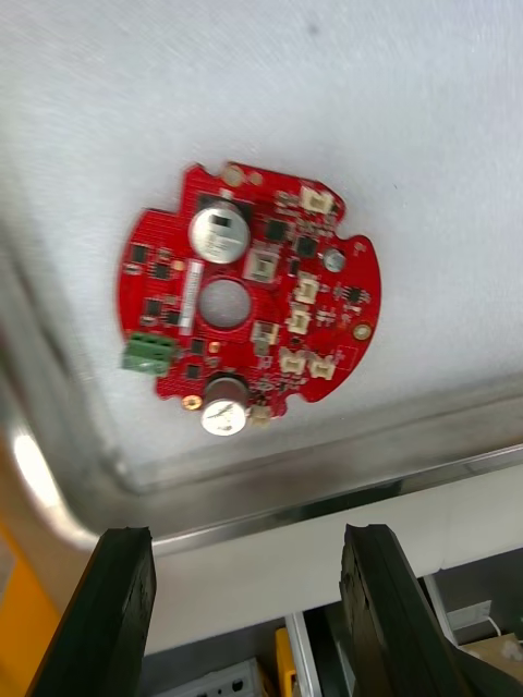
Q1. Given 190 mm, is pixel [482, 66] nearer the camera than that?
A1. Yes.

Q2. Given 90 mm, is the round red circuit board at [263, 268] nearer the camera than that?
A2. No.

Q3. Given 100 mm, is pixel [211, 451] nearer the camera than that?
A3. No.

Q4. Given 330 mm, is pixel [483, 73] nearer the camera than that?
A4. Yes.

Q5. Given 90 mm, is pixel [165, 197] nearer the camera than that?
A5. No.

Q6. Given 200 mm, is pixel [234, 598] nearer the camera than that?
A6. No.

